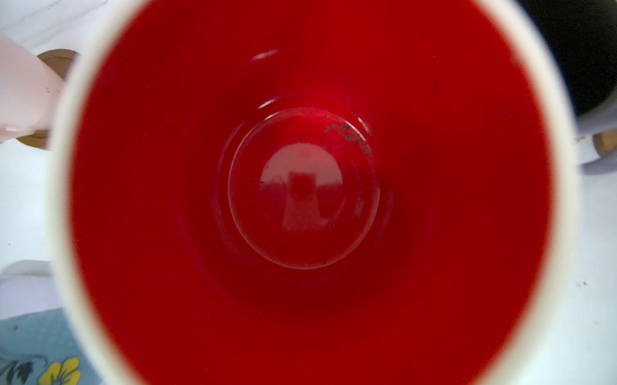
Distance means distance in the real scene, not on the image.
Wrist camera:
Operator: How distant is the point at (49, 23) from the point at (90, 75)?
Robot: Approx. 38.0 cm.
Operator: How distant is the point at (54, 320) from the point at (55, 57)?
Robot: Approx. 26.5 cm.
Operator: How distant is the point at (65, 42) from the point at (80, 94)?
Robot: Approx. 34.7 cm.
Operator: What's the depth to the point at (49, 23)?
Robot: Approx. 26.6 cm.
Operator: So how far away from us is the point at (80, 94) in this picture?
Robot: Approx. 4.8 cm.
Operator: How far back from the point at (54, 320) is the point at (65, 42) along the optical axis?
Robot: Approx. 11.0 cm.
